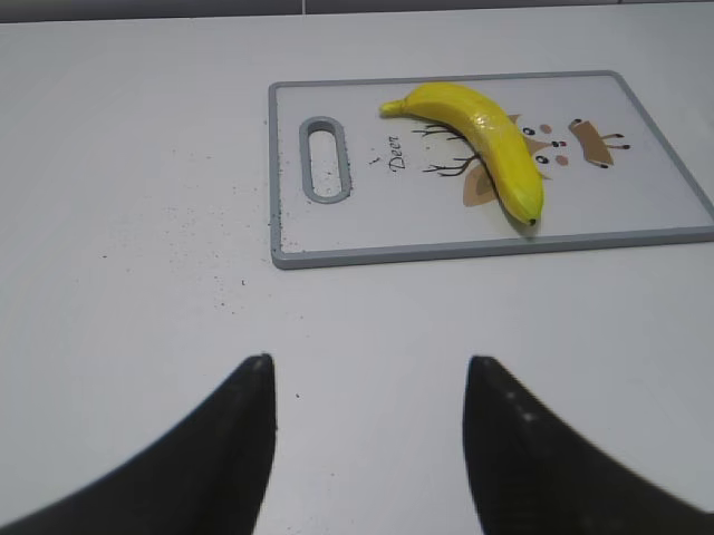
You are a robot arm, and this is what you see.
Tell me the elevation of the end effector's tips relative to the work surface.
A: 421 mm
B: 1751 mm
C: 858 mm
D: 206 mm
D
